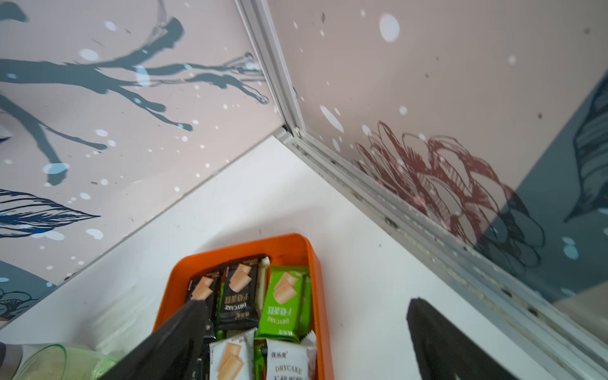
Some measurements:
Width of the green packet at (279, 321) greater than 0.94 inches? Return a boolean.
True
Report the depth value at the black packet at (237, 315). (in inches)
Approximately 9.6 inches.
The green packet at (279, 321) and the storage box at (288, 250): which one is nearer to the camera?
The green packet.
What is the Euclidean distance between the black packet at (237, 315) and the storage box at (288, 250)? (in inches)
Approximately 3.5 inches.
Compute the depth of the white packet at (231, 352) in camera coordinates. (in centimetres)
Approximately 22.4 centimetres.
